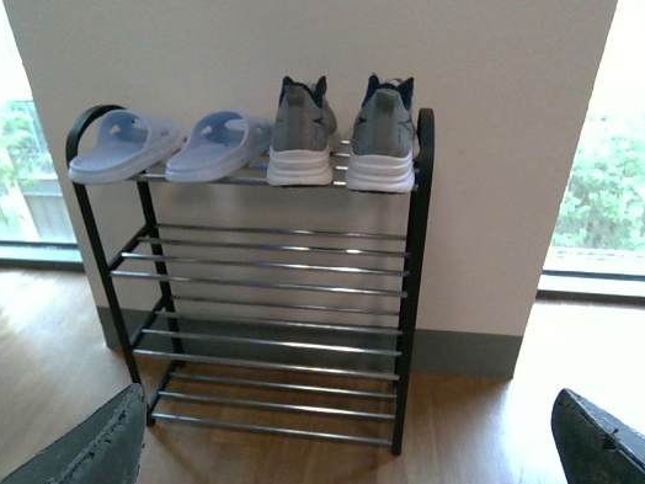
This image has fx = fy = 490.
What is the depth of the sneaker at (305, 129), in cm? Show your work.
Actual size ≈ 11.7 cm
Edge pixels: (299, 183), (311, 87)
Apparent size = √((311 - 299)² + (183 - 87)²) = 97 px
Depth = focal length × actual size / apparent size = 490 × 11.7 / 97 = 59.1 cm
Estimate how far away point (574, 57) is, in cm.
68.4
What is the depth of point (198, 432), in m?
0.96
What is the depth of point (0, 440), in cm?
96.6
